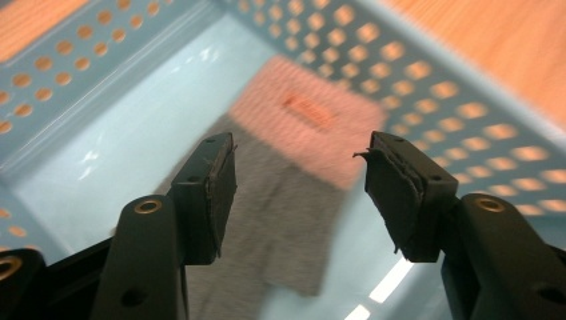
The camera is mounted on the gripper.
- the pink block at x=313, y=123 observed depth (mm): 188
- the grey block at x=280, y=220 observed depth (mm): 178
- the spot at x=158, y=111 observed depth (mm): 204
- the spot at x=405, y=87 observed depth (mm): 147
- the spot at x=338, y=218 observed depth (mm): 184
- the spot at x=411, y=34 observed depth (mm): 123
